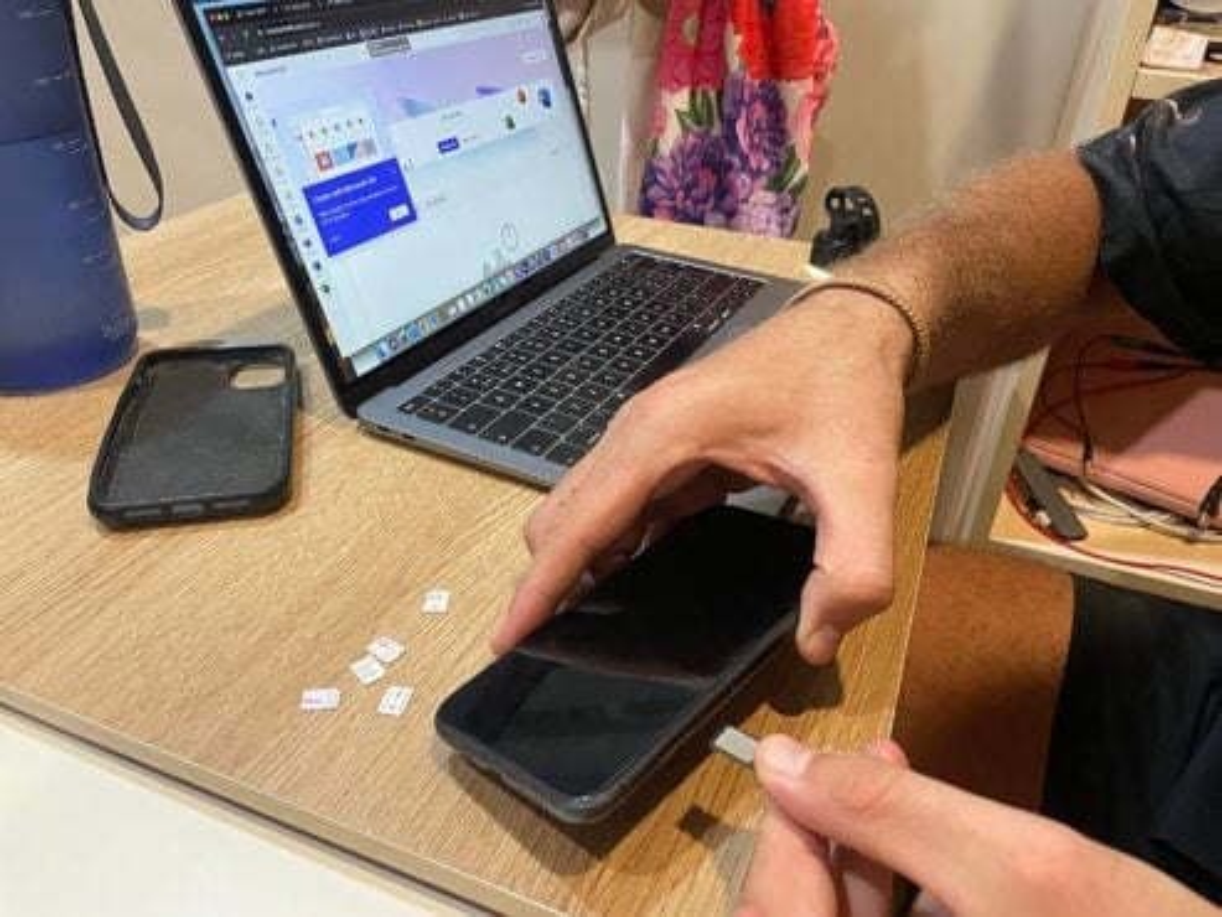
Comparing the black smartphone located at (635, 665) and the laptop keyboard, the smaller distance from the camera belongs to the black smartphone.
In terms of distance to the camera, between pixel (137, 573) and pixel (382, 164) the larger belongs to pixel (382, 164).
Pixel (226, 578) appears at a camera distance of 533 mm.
In this image, the depth of pixel (187, 546) is roughly 552 mm.
